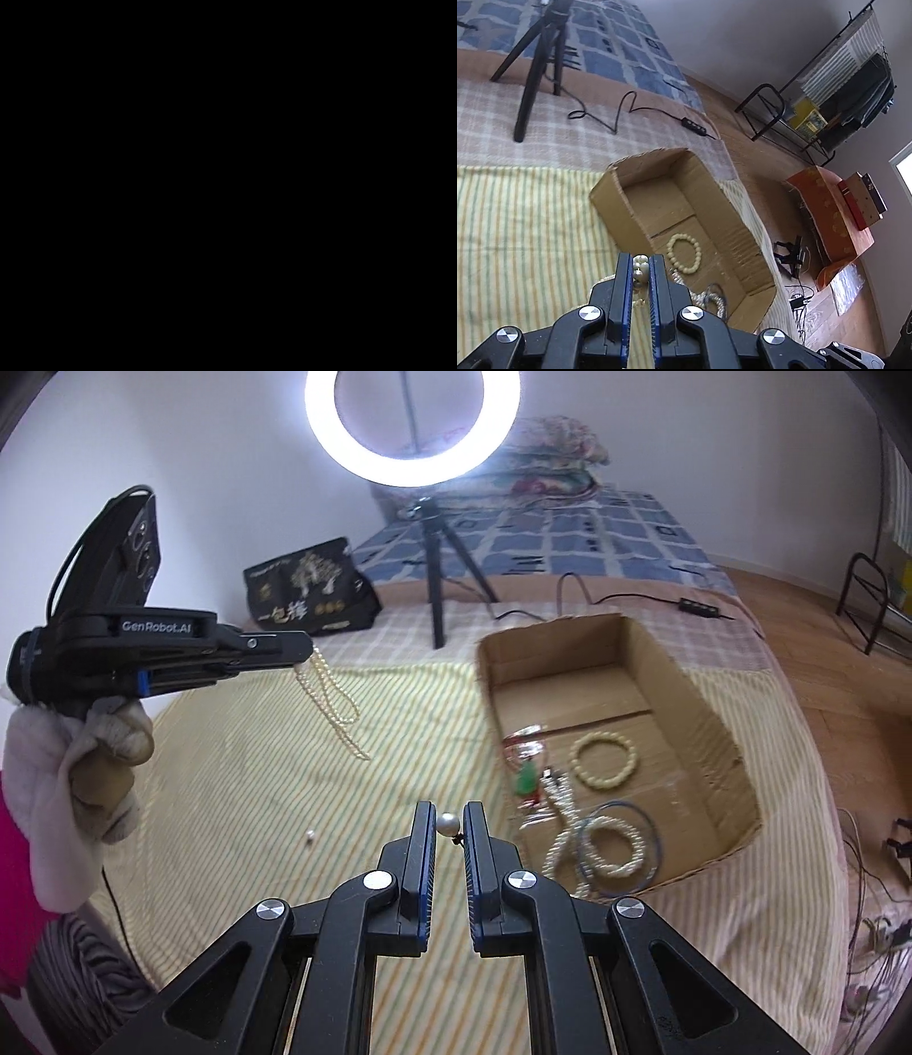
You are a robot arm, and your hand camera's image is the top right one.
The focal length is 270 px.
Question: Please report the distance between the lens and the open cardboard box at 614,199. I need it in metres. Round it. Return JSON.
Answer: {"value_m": 0.28}

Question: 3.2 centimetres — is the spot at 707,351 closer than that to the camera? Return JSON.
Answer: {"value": false}

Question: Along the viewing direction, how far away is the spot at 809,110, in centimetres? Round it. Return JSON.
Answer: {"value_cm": 202}

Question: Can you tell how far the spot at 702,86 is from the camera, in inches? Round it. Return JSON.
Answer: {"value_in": 78}

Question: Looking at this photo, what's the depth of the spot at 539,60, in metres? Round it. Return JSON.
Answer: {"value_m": 0.27}

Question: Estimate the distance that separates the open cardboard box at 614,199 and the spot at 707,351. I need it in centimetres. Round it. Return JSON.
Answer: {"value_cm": 23}

